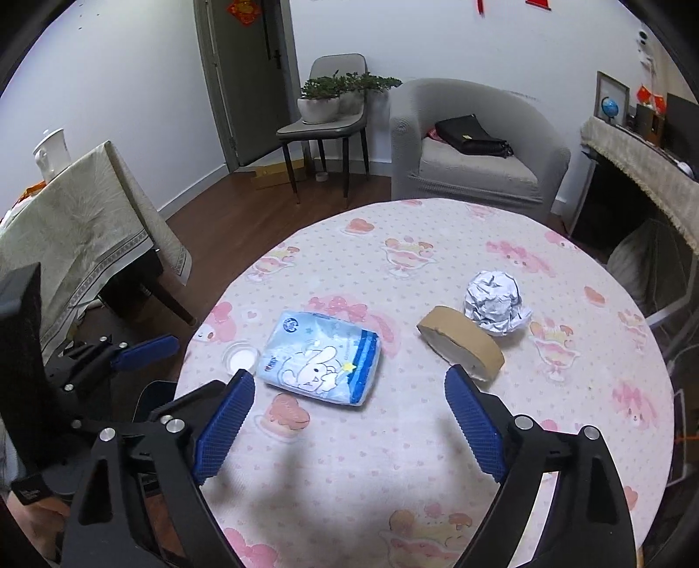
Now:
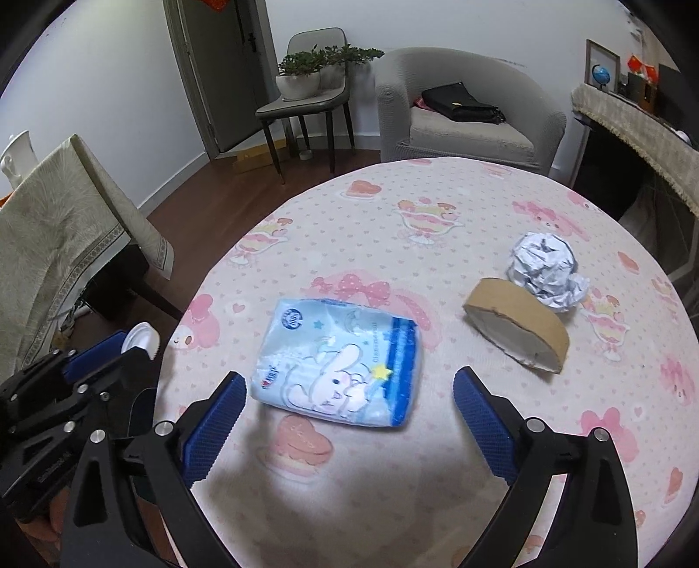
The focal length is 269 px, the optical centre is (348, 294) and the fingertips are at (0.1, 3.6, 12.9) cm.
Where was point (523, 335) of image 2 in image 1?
[461, 351]
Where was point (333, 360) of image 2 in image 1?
[316, 356]
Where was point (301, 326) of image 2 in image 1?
[296, 330]
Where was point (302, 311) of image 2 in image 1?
[298, 320]
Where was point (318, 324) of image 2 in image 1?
[308, 330]
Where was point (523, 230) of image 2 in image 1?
[485, 268]
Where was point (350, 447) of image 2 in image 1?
[322, 419]
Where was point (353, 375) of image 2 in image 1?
[329, 367]
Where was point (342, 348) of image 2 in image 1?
[324, 348]
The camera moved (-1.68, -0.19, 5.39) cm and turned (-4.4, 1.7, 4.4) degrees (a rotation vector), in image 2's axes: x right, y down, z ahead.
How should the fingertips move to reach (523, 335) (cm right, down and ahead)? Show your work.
In image 1: (461, 351)
Lens distortion: too large to triangulate
Depth: about 11.0 cm
Right of the camera: about 8.5 cm
Down from the camera: about 2.0 cm
Offset = (right, down, depth) - fingertips = (8.5, 2.0, 11.0) - (0.1, 3.6, 12.9) = (8.4, -1.6, -1.9) cm
Is that point where the fingertips would close? no
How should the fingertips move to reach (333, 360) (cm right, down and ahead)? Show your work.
In image 1: (316, 356)
Lens distortion: small
With the camera's turn undone = (316, 356) rotated by (4.4, -1.7, -4.4) degrees = (312, 337)
Shift in y = 337 - 360 = -23 px
Pixels from centre = 337 - 294 = 43 px
Depth = (focal length * move down - pixels from centre * move ahead) / shift = (269 * (-0.19) - 43 * 5.39) / (-23) = (-51.11 - 231.77) / (-23) = -282.88 / (-23) = 12.3 cm
Right of the camera = (x - centre x) * depth / focal length = (333 - 348) * 12.3 / 269 = -0.7 cm
Down from the camera = (y - centre y) * depth / focal length = (360 - 294) * 12.3 / 269 = 3.0 cm
Offset = (right, down, depth) - fingertips = (-0.7, 3.0, 12.3) - (0.1, 3.6, 12.9) = (-0.8, -0.6, -0.6) cm
Is that point where the fingertips would close? yes
